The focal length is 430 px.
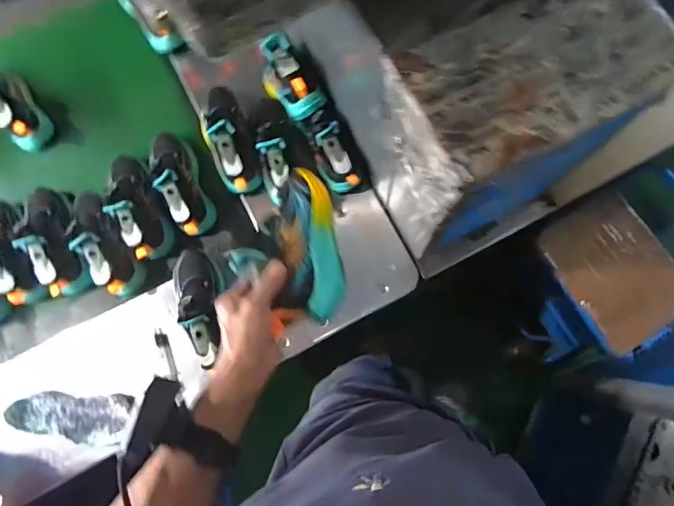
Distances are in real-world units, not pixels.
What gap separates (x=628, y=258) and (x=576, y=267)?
0.120 metres

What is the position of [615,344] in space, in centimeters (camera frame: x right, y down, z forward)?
(71.6, 23.5, 104.1)

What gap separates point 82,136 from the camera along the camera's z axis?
1.017 m

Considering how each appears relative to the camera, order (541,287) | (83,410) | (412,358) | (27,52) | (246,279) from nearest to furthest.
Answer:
(246,279)
(83,410)
(27,52)
(541,287)
(412,358)

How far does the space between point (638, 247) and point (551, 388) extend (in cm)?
53.4

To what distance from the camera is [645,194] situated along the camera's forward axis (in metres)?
1.676

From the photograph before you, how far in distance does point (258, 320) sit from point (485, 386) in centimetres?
123.1

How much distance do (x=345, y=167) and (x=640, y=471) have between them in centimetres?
67.1

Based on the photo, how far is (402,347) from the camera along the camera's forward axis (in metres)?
1.570

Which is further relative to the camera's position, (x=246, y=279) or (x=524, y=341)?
(x=524, y=341)

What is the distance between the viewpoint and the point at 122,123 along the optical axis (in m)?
1.028

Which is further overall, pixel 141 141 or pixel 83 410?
pixel 141 141

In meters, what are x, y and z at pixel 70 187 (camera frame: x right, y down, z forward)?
(-0.604, -0.149, 1.034)

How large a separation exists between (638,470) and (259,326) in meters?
0.617

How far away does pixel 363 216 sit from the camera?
83.4cm

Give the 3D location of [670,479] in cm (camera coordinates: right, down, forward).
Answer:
(50.3, 34.1, 60.3)

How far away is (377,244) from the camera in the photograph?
2.718 ft

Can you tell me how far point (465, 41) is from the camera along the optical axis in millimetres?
454

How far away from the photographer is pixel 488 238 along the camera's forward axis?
84.7cm

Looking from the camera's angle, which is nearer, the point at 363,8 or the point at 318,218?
the point at 363,8

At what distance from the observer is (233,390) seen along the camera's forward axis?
42.2 centimetres

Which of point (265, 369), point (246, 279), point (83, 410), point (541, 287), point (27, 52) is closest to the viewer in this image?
point (265, 369)

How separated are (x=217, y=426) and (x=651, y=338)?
1.025 meters
